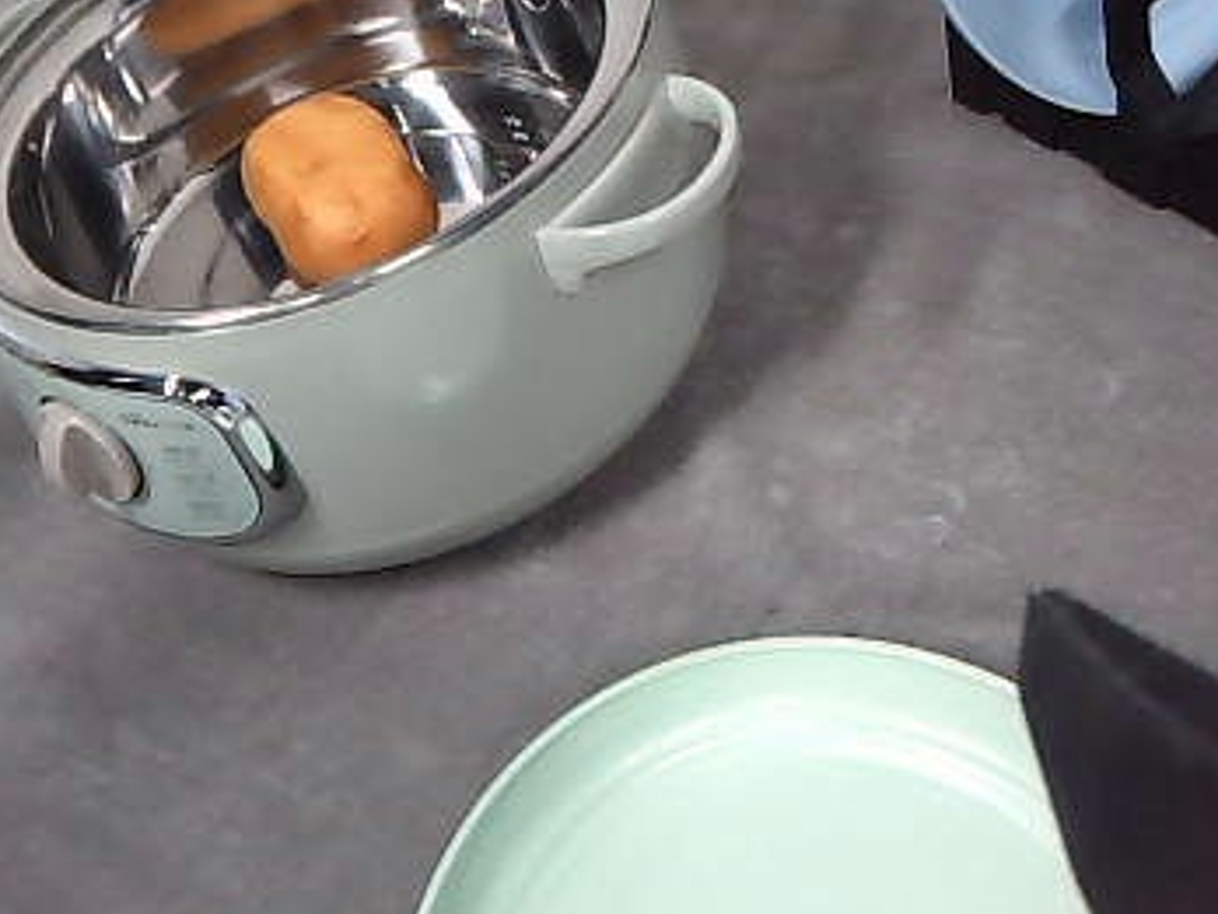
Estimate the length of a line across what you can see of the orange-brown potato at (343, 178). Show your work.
True size ≈ 5.4 cm
Endpoints: (264, 219), (405, 148)
Apparent size = √((405 - 264)² + (219 - 148)²) = 158 px
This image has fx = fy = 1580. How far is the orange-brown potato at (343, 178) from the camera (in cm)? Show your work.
Depth = focal length × true size / apparent size = 1580 × 5.4 / 158 = 54.0 cm
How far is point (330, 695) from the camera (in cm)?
49.2
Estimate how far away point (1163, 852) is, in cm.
9.3
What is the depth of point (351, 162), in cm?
51.9
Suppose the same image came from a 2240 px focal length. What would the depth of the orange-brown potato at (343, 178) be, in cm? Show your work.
Depth = focal length × true size / apparent size = 2240 × 5.4 / 158 = 76.6 cm
